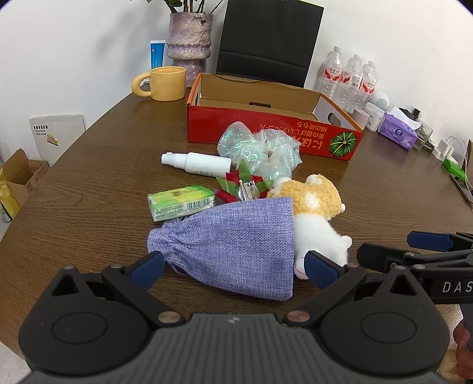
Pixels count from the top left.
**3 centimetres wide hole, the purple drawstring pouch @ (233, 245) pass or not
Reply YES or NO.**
NO.

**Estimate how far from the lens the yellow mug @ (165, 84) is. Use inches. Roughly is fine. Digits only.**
18

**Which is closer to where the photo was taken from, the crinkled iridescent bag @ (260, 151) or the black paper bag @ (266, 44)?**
crinkled iridescent bag

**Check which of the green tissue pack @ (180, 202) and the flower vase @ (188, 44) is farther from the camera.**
flower vase

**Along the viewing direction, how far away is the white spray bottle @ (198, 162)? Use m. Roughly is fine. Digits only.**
0.29

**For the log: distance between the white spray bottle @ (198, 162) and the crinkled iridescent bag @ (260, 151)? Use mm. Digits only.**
84

